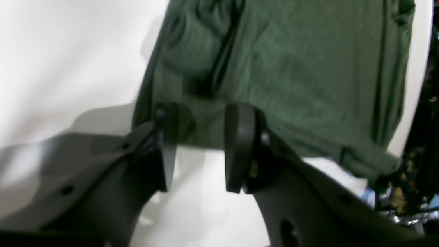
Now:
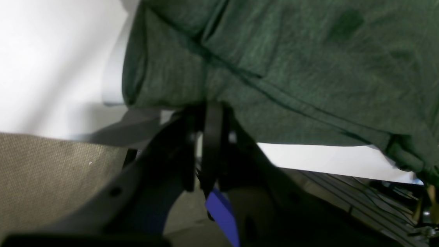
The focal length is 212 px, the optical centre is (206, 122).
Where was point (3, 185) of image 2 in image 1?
out of view
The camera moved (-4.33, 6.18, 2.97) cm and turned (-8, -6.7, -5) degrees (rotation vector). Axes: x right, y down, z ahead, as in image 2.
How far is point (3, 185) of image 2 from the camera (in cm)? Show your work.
Same point in image 1: out of view, so can't triangulate
Depth ≈ 67.8 cm
